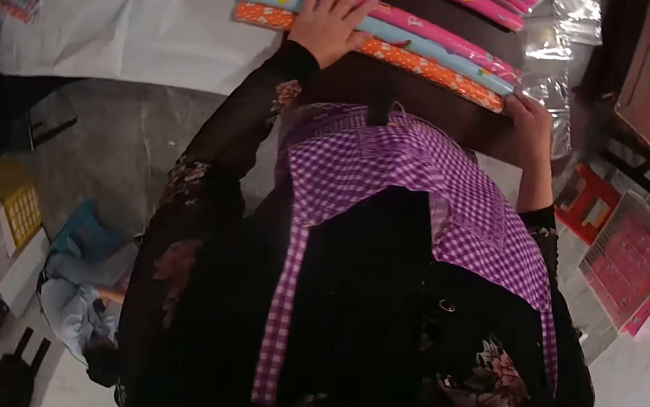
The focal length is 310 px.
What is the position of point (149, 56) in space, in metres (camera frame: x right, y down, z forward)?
(-0.333, -0.264, 0.447)

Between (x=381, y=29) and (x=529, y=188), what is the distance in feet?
1.09

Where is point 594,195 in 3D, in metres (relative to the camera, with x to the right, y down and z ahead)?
(1.520, -0.058, 1.246)

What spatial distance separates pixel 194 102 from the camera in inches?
49.51

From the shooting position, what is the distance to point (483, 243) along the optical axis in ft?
0.70

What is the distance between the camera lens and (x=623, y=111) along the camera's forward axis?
0.34 m

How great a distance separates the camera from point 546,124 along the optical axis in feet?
1.25

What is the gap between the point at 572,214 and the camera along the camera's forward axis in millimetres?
1285

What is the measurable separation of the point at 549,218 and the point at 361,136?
0.35m

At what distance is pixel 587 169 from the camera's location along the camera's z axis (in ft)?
3.94

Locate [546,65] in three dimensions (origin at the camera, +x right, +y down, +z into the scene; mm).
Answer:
(387, -259, 406)

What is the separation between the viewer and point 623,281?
73.1cm

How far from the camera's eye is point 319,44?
398 millimetres

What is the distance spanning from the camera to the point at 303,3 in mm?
381
